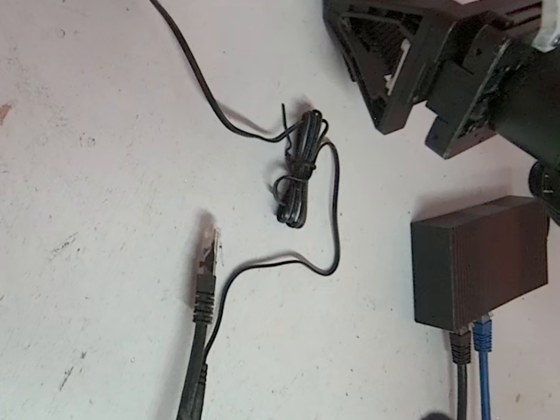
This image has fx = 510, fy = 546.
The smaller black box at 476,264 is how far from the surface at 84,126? 29.1 cm
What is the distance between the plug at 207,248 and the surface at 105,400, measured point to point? 8.3 cm
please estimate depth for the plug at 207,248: 26.0 cm
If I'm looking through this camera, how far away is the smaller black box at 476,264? 39.2 cm
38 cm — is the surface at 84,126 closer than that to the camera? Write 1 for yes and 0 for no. 1
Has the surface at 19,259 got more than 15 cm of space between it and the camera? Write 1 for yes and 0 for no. 1
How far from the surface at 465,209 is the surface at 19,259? 33.7 cm
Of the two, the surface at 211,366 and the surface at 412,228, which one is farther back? the surface at 412,228
